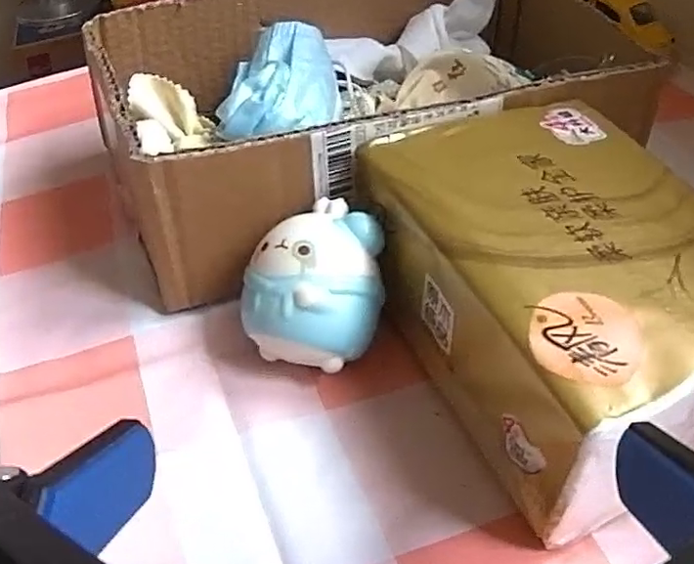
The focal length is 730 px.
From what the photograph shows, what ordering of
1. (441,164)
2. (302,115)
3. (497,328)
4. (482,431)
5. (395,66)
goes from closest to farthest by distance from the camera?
(497,328) → (482,431) → (441,164) → (302,115) → (395,66)

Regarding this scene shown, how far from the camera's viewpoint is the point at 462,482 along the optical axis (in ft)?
0.70

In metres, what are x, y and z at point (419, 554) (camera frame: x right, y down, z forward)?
(0.020, 0.077, 0.195)

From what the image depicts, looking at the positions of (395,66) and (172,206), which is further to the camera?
(395,66)

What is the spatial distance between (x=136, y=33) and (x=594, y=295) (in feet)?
0.80

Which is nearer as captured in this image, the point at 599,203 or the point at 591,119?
the point at 599,203

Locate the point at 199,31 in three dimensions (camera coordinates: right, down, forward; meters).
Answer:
(-0.071, -0.119, 0.329)

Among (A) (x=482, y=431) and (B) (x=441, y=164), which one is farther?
(B) (x=441, y=164)

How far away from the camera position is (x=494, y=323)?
7.27 inches

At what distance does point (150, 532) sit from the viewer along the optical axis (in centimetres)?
20.1

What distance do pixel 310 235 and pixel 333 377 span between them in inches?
1.99

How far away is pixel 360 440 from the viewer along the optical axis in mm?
225

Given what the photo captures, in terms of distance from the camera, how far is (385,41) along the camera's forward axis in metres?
0.37

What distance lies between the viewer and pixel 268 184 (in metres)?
0.24

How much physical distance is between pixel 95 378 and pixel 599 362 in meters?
0.17

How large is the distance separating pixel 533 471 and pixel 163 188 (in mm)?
141

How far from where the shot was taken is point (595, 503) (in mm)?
180

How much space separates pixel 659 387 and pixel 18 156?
328mm

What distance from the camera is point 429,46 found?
13.66 inches

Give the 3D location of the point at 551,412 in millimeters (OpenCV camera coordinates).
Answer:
(49, 32, 167)

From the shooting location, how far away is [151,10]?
1.029ft

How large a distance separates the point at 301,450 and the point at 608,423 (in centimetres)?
10.0

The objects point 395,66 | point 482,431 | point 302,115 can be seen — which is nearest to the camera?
point 482,431
